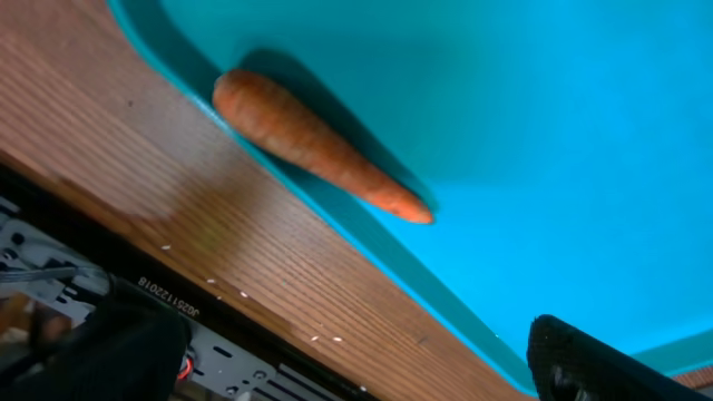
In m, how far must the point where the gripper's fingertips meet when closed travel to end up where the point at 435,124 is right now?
0.121

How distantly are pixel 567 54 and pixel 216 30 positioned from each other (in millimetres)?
159

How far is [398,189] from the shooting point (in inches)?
7.66

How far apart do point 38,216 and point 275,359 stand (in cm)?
18.3

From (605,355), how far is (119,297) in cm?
25.1

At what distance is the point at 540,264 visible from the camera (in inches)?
9.04

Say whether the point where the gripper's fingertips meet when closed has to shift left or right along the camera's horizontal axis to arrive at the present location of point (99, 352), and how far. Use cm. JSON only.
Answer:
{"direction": "left", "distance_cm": 4.8}

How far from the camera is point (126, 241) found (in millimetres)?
249

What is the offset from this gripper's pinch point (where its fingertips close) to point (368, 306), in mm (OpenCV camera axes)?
(9, 44, 172)

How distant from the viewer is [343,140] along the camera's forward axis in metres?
0.178

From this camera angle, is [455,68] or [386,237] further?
[386,237]

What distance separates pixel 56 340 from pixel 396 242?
20.3cm

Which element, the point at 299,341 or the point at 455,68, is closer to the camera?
the point at 455,68

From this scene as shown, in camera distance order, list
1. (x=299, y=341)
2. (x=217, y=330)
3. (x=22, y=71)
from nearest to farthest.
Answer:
(x=22, y=71)
(x=217, y=330)
(x=299, y=341)

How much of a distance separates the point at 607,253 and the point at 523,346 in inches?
3.99

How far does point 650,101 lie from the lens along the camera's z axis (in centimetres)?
16.8

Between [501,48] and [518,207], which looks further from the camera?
[518,207]

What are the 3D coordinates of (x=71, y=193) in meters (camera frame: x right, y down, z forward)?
(-0.182, -0.005, 0.229)

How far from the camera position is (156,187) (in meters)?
0.221

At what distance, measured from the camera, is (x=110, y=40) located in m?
0.172

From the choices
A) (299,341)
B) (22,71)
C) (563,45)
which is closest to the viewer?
(563,45)

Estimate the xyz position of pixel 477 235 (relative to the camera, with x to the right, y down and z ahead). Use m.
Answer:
(0.073, 0.021, 0.221)

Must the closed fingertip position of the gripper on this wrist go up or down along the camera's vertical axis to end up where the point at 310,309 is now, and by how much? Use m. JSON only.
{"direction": "down", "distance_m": 0.048}

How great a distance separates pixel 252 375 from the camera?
0.903ft

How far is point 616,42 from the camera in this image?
0.155 meters

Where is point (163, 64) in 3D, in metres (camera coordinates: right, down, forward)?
(-0.089, -0.063, 0.164)

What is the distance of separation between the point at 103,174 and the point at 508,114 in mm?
234
